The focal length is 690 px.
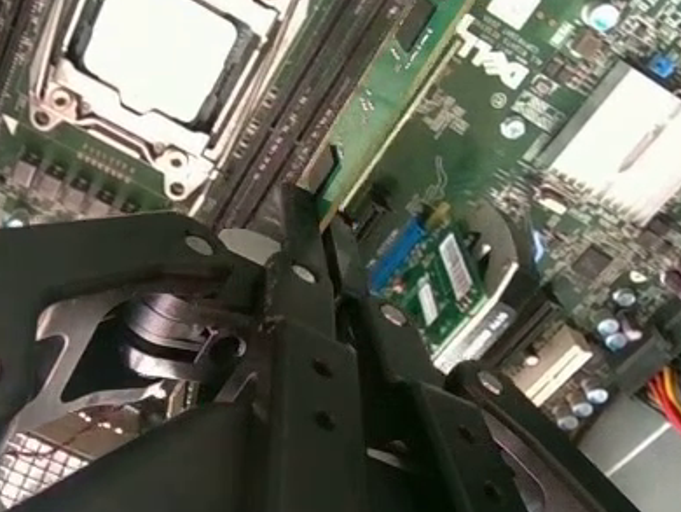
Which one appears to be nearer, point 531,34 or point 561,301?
point 531,34

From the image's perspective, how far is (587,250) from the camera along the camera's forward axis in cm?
27.9

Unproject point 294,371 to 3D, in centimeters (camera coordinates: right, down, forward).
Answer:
(-0.6, 1.5, 9.2)

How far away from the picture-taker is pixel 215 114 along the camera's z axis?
0.795 ft

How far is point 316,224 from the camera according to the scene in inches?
6.10

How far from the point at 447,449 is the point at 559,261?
203mm

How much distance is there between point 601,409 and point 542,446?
8.77 inches

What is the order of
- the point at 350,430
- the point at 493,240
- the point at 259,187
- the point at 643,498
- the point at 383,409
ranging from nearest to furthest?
the point at 350,430, the point at 383,409, the point at 493,240, the point at 259,187, the point at 643,498

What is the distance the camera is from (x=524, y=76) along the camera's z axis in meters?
0.245

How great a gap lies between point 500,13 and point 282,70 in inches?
2.92

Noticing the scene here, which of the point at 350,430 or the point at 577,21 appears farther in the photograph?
the point at 577,21

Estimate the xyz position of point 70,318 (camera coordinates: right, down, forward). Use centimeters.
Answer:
(-3.7, 0.9, 9.2)

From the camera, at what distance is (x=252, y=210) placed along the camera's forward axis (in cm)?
26.2

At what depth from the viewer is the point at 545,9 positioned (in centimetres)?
23.4

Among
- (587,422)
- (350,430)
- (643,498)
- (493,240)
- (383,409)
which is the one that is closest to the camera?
(350,430)

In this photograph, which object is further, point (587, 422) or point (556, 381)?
point (587, 422)

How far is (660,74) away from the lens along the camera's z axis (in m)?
0.240

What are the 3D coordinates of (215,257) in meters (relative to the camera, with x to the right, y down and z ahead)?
(-0.023, 0.000, 0.124)

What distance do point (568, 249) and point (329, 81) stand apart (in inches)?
4.53

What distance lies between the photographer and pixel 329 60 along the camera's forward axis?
237mm

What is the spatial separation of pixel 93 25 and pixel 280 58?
64 millimetres

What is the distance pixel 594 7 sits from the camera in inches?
9.07

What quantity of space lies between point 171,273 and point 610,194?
0.625ft
